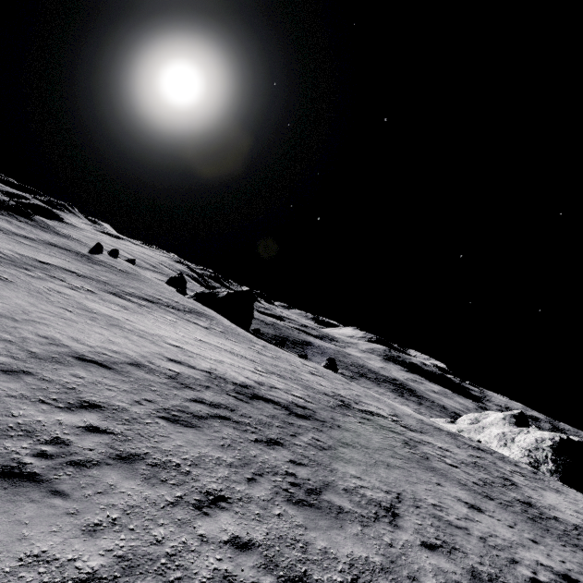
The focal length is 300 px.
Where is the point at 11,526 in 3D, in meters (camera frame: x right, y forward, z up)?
(-3.93, 4.11, -3.30)

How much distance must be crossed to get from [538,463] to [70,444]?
40.2m

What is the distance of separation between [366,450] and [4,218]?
162 ft

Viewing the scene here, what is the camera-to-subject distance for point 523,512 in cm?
1415

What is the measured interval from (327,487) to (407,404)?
2596 inches

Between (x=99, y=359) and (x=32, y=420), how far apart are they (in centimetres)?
452

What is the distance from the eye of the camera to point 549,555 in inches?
425

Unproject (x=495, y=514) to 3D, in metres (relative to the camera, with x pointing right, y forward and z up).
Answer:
(8.64, 12.51, -9.45)

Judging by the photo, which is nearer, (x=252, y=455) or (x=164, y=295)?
(x=252, y=455)

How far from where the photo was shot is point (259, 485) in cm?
746

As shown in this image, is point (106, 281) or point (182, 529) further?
point (106, 281)

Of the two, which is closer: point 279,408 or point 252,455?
point 252,455

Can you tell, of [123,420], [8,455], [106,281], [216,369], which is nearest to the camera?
[8,455]

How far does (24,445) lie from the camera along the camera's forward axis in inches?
218

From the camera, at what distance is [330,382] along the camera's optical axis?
2583 cm

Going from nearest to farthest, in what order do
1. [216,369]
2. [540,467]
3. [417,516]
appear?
[417,516]
[216,369]
[540,467]

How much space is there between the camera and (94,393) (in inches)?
327

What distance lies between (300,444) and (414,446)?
9936 mm

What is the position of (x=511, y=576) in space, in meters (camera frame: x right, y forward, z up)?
(6.23, 8.38, -8.12)

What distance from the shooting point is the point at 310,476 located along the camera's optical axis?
9.01 m

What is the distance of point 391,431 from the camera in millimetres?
18540

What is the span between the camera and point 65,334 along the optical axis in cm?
1137

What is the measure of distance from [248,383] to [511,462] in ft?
81.8
